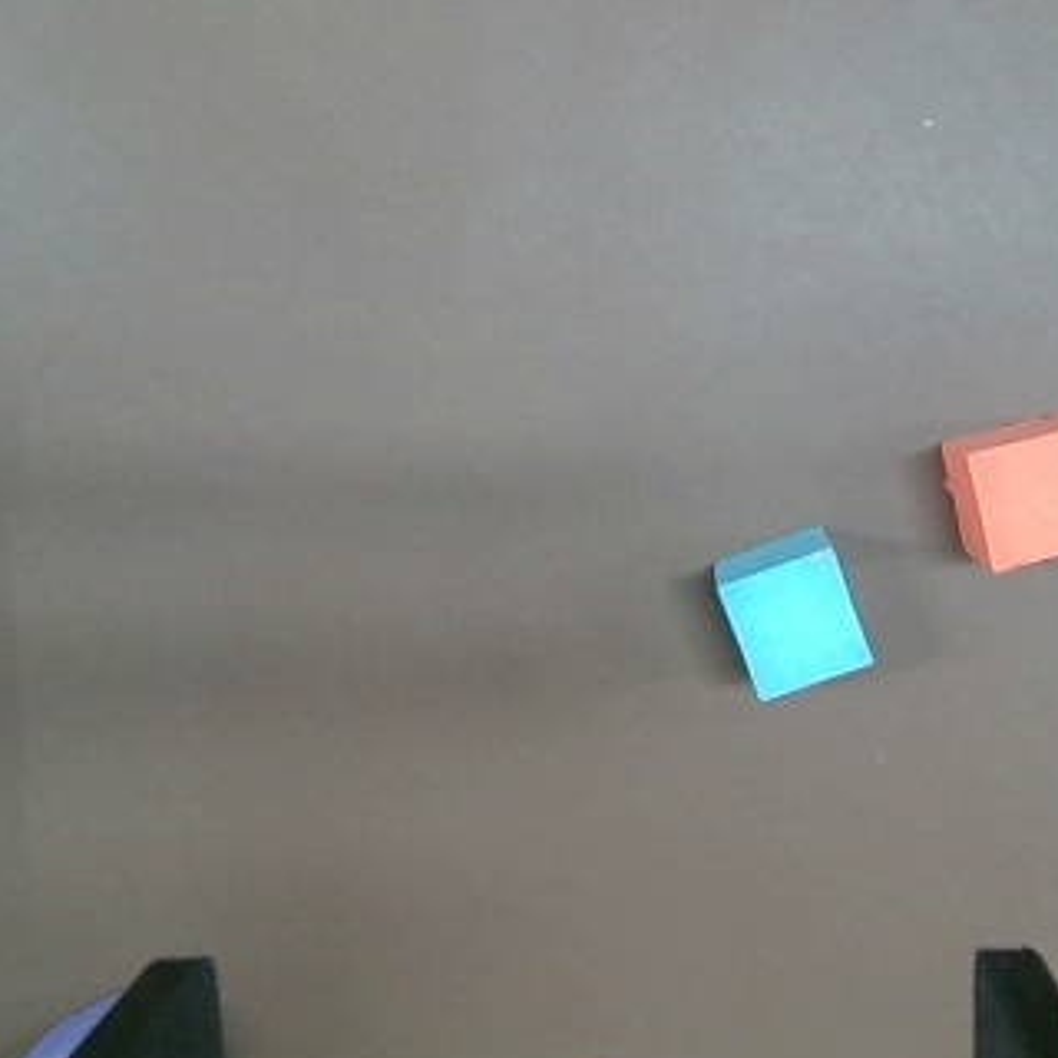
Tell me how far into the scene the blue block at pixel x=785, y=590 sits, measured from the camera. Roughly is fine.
61 cm

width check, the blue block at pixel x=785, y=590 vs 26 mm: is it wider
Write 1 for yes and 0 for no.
1

